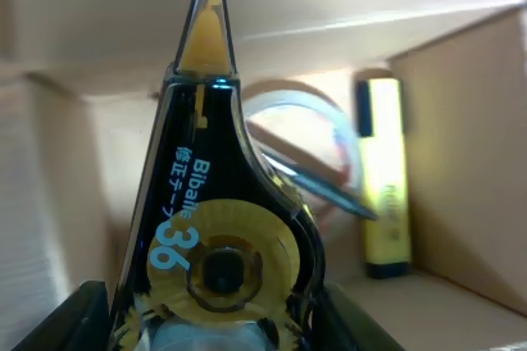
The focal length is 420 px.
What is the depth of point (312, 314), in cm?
7.5
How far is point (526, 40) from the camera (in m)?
0.156
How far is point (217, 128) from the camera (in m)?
0.066
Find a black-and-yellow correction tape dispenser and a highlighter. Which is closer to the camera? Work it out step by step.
Black-and-yellow correction tape dispenser: pixel (230, 319), depth ≈ 7.4 cm
Highlighter: pixel (386, 231), depth ≈ 24.1 cm
Compare the depths: 7.4 < 24.1
Closer: black-and-yellow correction tape dispenser
